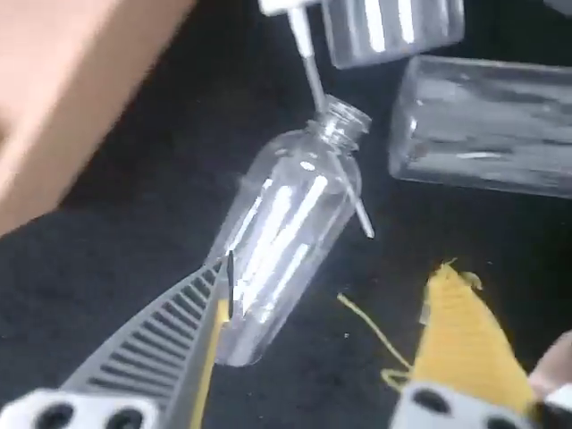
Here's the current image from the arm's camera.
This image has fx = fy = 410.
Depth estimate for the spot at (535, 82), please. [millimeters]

130

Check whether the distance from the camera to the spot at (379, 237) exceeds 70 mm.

yes

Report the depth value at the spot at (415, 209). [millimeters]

177

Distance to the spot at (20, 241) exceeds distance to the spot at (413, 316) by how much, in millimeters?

36

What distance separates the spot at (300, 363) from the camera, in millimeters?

212

